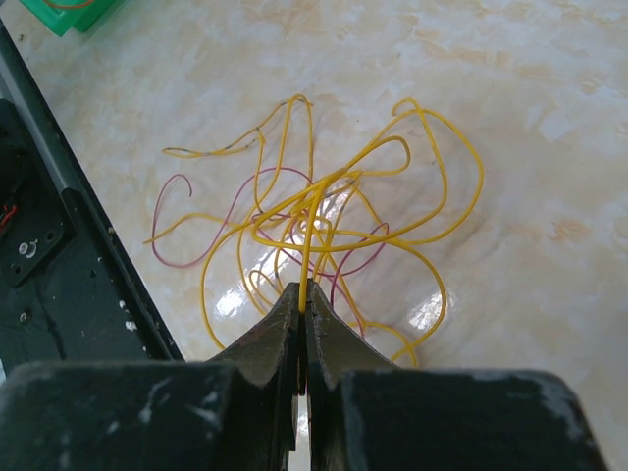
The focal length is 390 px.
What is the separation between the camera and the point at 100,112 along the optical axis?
0.332m

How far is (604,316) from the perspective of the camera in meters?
0.169

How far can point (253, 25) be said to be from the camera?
28.9cm

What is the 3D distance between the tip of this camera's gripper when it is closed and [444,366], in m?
0.089

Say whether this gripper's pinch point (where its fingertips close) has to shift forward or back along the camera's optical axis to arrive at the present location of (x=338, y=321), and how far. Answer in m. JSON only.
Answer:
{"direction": "back", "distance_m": 0.046}

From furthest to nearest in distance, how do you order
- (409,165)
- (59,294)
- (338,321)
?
1. (59,294)
2. (409,165)
3. (338,321)

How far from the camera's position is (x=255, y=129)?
26.4 cm

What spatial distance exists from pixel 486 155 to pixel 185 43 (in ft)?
0.828

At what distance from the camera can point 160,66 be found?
317mm

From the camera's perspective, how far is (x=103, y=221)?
11.91 inches

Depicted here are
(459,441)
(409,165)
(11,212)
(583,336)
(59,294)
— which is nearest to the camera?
(459,441)

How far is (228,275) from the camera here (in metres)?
0.245

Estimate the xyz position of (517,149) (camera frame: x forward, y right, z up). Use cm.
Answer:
(19.9, 10.6, 4.6)

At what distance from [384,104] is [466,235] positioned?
0.095 m

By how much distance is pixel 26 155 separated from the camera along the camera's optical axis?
337 millimetres

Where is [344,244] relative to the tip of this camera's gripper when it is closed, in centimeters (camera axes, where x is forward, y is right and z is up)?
(7.2, 2.1, 1.7)

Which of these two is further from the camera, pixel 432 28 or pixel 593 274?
pixel 432 28

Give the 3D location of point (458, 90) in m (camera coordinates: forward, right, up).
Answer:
(0.218, 0.083, 0.085)

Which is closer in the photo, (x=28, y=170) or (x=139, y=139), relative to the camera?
(x=139, y=139)

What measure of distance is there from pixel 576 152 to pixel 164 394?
219 millimetres

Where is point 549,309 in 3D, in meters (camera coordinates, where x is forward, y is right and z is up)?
(0.177, 0.110, -0.033)

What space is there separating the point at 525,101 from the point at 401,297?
0.406 ft

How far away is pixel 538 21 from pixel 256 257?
0.210m

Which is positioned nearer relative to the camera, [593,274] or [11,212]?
[593,274]

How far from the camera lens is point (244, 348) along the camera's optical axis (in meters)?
0.084

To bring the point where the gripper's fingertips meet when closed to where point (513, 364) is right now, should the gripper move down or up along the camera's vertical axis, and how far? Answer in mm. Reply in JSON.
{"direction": "down", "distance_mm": 38}
